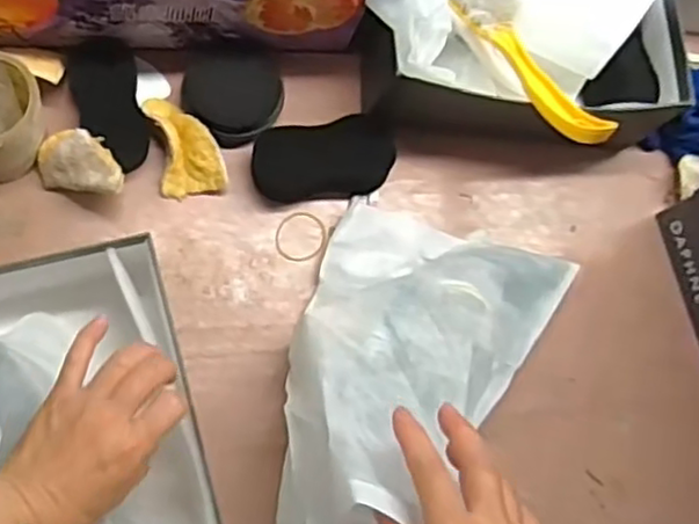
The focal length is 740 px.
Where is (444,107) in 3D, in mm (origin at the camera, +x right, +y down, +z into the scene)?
(80, -144, 704)

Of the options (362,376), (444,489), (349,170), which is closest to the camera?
(444,489)

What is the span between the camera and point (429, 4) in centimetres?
60.7

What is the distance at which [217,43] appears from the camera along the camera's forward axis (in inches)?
26.56

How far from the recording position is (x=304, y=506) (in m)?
0.513

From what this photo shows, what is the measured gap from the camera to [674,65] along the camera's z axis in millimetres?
716

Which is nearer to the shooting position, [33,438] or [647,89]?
[33,438]

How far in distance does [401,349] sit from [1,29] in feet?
1.427

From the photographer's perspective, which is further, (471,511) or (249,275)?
(249,275)

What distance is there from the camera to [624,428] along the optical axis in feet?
2.275

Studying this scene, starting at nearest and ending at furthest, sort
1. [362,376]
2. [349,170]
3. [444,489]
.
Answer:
1. [444,489]
2. [362,376]
3. [349,170]

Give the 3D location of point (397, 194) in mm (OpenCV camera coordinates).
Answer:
(38, -65, 710)

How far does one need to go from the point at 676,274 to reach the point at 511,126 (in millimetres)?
187

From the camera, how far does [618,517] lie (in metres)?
0.681

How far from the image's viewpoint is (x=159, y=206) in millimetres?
644

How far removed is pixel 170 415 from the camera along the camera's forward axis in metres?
0.457

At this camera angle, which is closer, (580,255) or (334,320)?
(334,320)

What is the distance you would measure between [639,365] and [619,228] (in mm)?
123

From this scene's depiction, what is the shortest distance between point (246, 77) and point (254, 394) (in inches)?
11.19

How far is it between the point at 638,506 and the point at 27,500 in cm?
48.5

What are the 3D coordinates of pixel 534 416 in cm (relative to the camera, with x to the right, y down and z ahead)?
(14.0, 12.1, 68.0)

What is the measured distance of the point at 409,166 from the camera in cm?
70.6

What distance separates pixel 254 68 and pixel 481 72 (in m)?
0.205
